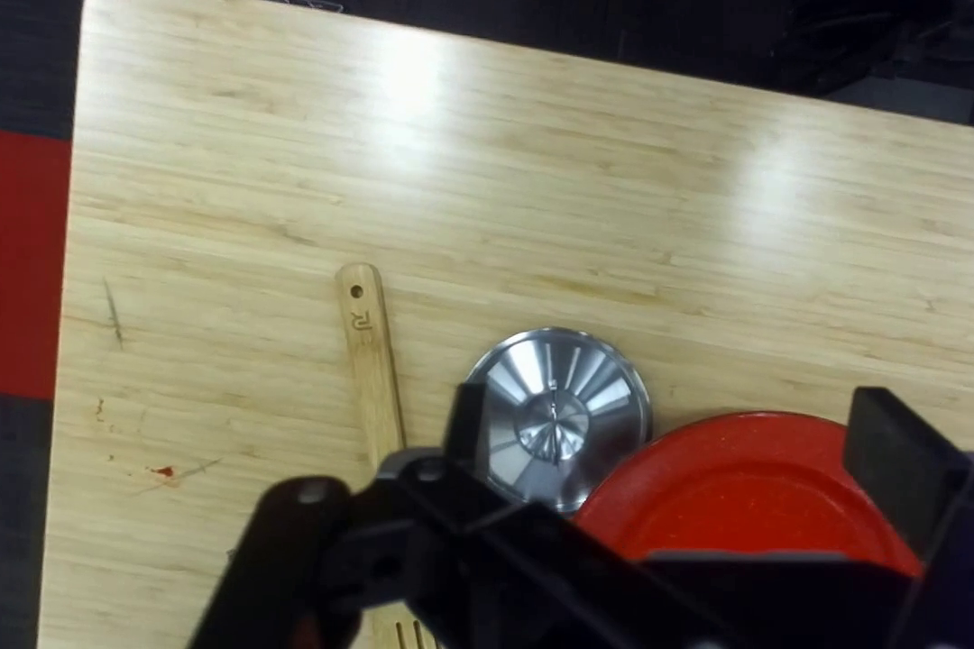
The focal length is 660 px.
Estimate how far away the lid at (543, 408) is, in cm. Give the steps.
Physical size ~ 10.5 cm
Edges: (488, 352), (607, 474)
Size in the image = sqrt((607 - 488)**2 + (474 - 352)**2) = 170 px
Depth = focal length * physical size / size in the image = 660 * 10.5 / 170 = 40.8 cm
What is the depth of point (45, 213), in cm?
123.7
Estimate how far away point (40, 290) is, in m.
1.26
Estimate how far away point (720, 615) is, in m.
0.07
